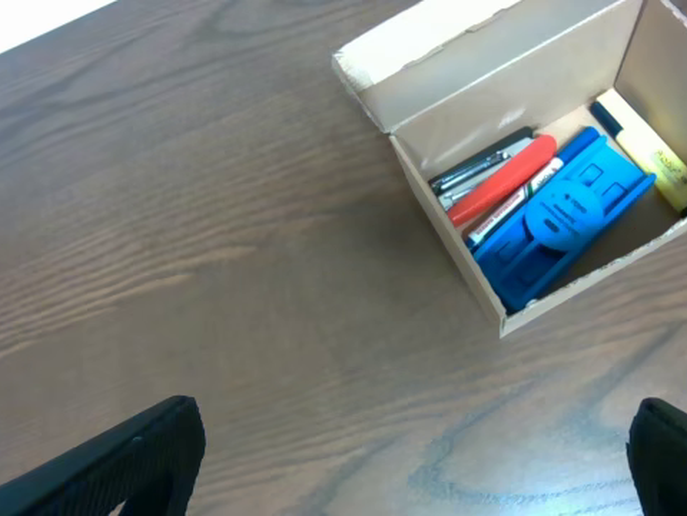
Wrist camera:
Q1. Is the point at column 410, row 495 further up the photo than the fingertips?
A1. no

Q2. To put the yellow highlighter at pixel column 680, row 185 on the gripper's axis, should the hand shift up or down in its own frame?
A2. down

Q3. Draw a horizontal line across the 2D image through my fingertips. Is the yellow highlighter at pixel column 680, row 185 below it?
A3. no

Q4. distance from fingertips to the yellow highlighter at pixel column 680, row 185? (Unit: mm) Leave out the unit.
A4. 325

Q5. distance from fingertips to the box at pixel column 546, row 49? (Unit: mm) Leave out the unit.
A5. 267

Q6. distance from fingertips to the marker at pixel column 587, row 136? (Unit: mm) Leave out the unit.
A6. 323

